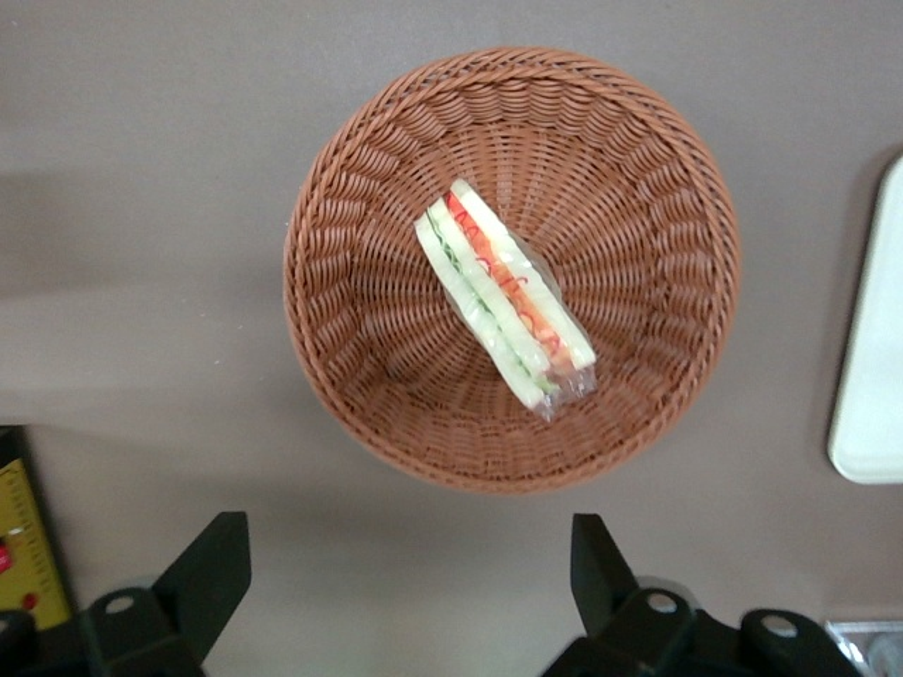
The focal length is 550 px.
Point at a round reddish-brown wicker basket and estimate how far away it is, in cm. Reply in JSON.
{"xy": [339, 381], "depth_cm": 38.1}
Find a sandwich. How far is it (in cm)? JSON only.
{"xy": [504, 315], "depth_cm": 30.7}
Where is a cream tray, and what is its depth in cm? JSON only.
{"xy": [871, 353], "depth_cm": 42.0}
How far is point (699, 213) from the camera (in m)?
0.340
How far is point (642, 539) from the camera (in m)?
0.478
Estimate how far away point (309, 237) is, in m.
0.343
